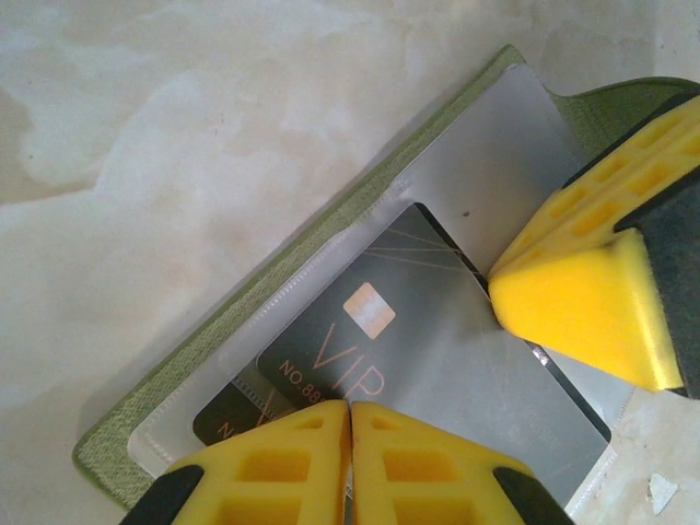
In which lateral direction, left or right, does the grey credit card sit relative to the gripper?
Right
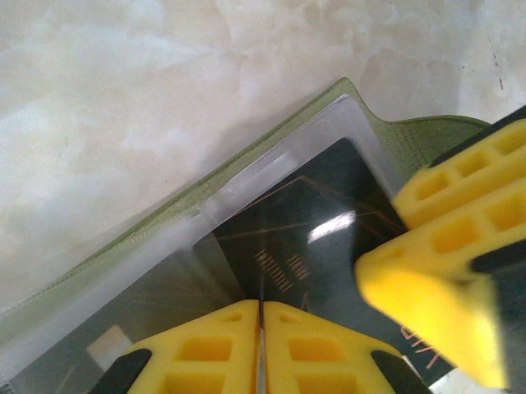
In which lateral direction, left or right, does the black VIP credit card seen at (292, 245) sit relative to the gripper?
Right
